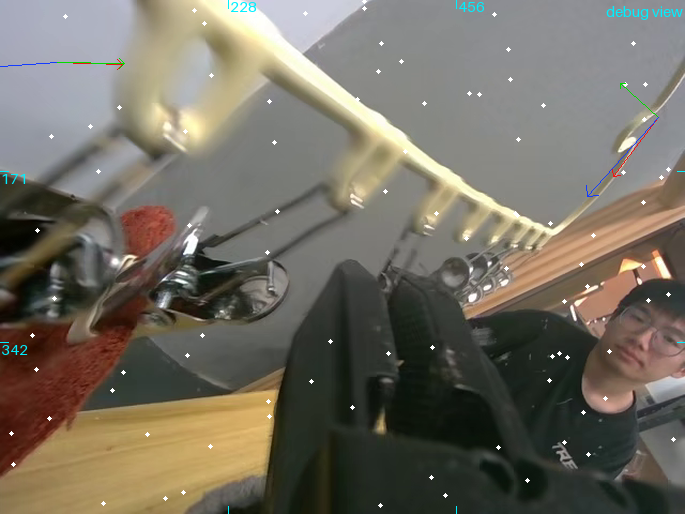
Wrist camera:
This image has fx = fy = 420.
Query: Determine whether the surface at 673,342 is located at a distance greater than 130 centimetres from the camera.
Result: nope
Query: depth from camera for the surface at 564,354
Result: Depth: 86.7 centimetres.
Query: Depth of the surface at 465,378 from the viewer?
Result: Roughly 6.7 centimetres.
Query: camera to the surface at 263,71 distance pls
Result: Close to 10.7 centimetres.
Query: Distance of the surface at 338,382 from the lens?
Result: Maybe 6.5 centimetres.
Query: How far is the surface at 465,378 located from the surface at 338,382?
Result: roughly 2.0 centimetres
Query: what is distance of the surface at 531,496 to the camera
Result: 5.0 centimetres from the camera.
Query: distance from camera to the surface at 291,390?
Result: The surface at 291,390 sits about 6.9 centimetres away.
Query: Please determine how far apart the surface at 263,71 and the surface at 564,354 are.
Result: Close to 93.5 centimetres.
